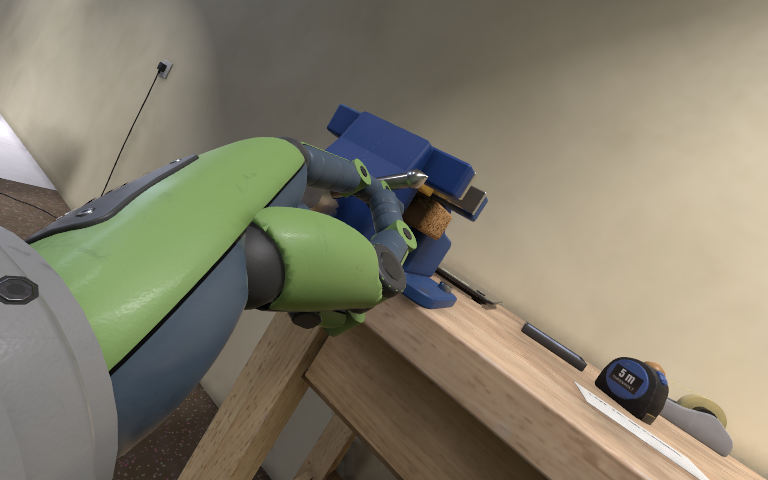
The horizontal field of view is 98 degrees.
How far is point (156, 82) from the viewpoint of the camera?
172.7 centimetres

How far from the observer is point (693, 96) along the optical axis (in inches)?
30.58

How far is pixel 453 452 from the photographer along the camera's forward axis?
340 mm

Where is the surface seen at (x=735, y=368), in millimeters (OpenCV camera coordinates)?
(712, 260, 677)

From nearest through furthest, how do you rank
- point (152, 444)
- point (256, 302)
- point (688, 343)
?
point (256, 302), point (688, 343), point (152, 444)

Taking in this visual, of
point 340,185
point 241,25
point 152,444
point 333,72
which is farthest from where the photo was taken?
point 241,25

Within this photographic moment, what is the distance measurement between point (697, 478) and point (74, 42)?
3.378m

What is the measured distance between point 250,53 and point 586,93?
1.324 m

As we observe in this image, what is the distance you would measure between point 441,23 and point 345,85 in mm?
377

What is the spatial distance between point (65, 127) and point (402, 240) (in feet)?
9.343

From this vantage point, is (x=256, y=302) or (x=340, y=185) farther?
(x=340, y=185)

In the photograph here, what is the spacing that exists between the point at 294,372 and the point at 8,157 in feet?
9.087

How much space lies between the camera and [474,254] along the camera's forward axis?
0.927 meters

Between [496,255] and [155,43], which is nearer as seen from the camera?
[496,255]

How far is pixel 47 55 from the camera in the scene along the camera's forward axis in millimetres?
2362

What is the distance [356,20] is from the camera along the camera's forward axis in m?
1.235

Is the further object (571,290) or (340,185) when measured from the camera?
(571,290)

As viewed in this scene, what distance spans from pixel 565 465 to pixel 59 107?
3.101m

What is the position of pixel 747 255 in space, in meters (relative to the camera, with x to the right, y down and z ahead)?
(0.757, 0.032, 0.696)

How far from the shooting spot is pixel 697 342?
707mm

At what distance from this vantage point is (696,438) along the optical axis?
0.585m

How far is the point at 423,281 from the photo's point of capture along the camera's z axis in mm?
382

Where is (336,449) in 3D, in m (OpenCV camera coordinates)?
(-0.125, 0.553, 0.882)
